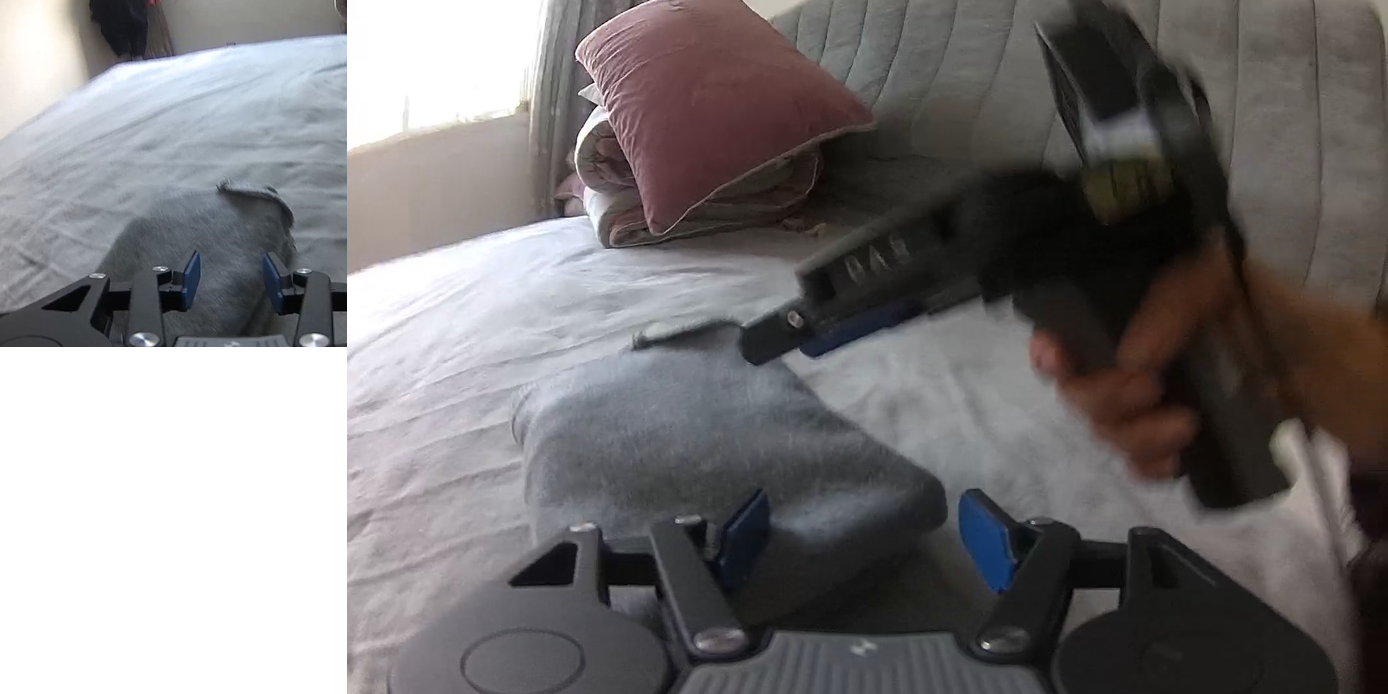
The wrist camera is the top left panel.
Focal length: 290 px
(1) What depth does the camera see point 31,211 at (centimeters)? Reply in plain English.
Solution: Depth: 48.1 centimetres.
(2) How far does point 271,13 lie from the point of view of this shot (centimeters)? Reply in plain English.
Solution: 202.0 centimetres.
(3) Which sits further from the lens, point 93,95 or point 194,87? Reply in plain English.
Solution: The more distant is point 93,95.
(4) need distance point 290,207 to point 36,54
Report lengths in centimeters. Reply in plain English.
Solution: That's roughly 232.6 centimetres.
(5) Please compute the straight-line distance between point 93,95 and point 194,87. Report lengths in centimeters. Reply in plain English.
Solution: Estimated: 67.3 centimetres.
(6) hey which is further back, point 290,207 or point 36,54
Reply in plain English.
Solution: It's point 36,54.
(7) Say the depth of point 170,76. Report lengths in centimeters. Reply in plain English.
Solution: 110.0 centimetres.
